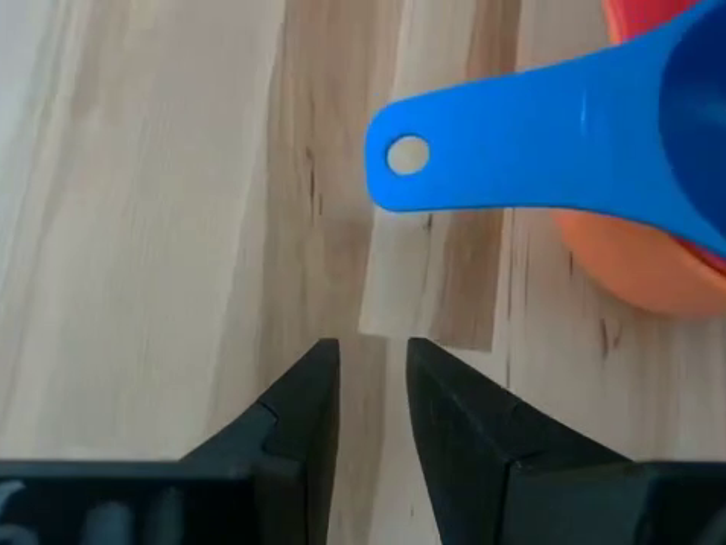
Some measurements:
Note to self: check how much farther the spot at (688, 449) is from the camera than the spot at (452, 180). (Unit: centimeters) Answer: 3.7
From where this photo was taken, how far away is the spot at (550, 431)? (Unit: centimeters) Answer: 6.7
The spot at (426, 518) — depth? (Unit: centimeters) Answer: 15.2
Looking at this photo, is the spot at (458, 283) farther from the camera than the spot at (591, 451)? Answer: Yes
From where this photo was taken, how far away is the spot at (38, 256)? (Unit: centimeters) Answer: 16.0
What distance separates the spot at (38, 256) from the spot at (688, 449)? (Unit: centimeters) Answer: 22.3
